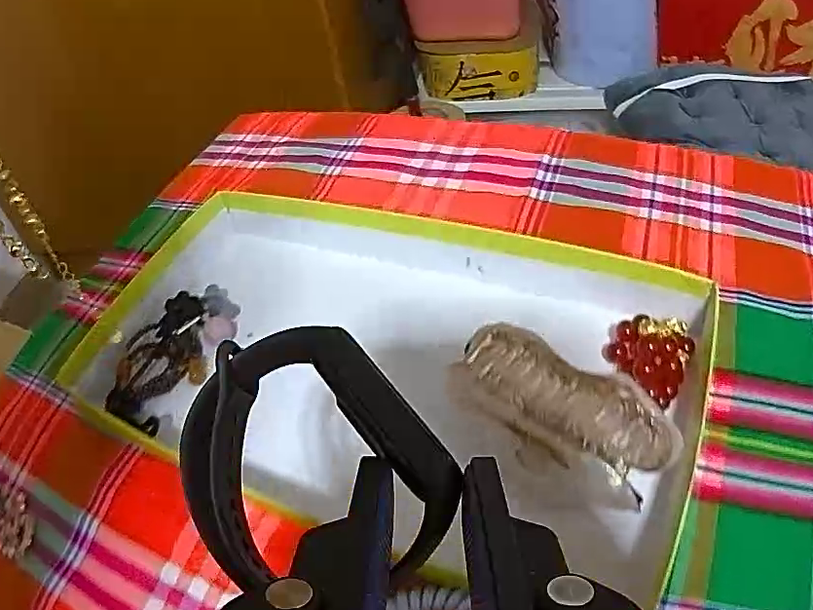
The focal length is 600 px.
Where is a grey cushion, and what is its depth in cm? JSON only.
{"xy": [738, 112], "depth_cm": 73.3}
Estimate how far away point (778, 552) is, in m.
0.190
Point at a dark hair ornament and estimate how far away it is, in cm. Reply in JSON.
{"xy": [168, 356], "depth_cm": 28.6}
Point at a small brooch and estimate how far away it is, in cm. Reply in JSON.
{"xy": [8, 516], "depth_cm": 24.6}
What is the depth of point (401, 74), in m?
0.937
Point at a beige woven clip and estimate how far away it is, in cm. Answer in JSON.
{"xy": [563, 404], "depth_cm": 19.6}
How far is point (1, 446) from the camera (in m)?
0.276
